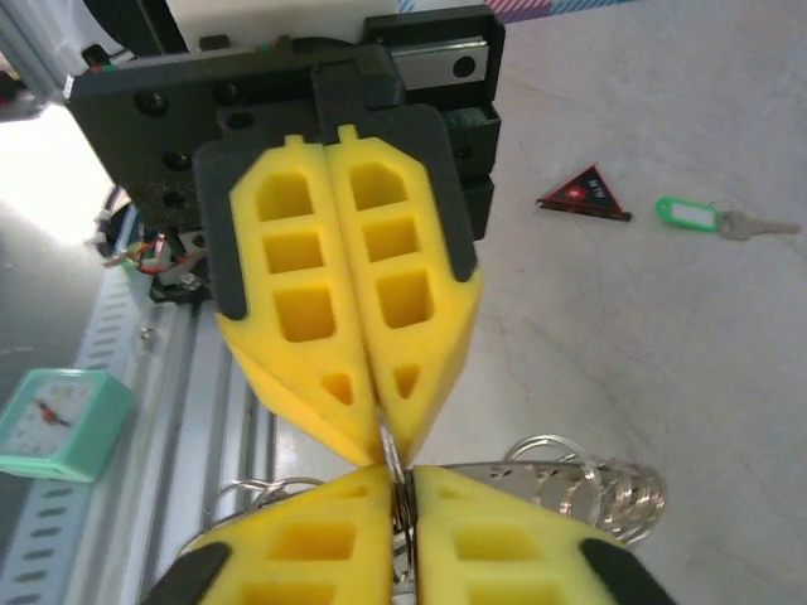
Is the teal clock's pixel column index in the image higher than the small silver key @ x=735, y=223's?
no

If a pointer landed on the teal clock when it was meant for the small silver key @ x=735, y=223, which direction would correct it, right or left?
right

